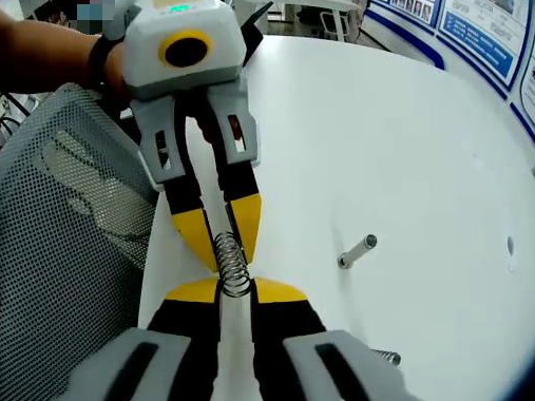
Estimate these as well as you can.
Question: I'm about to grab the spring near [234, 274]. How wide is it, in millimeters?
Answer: 17 mm.

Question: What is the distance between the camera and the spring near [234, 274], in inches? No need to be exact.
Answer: 5 in.

